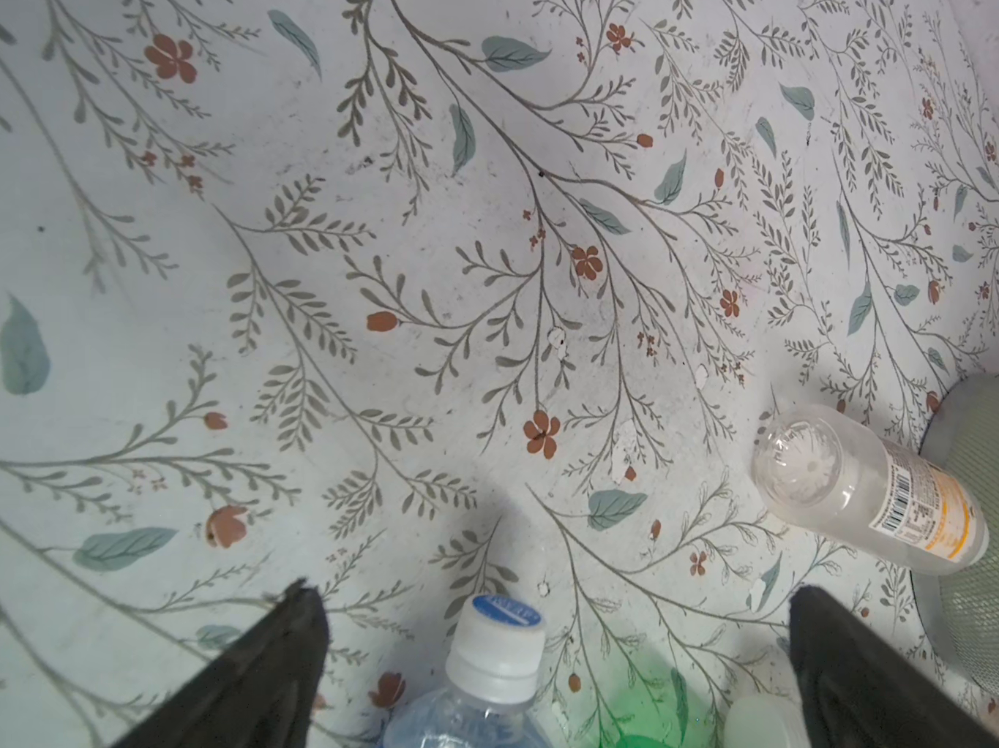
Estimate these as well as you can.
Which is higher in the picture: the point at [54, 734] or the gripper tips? The gripper tips are higher in the picture.
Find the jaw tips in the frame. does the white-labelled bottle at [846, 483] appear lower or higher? In the frame, the white-labelled bottle at [846, 483] appears higher than the jaw tips.
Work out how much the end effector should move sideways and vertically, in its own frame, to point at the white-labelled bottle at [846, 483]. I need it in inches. You'd move 5.1 in right and 2.7 in down.
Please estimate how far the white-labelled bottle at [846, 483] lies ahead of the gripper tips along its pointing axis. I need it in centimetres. Close to 10.7 cm.
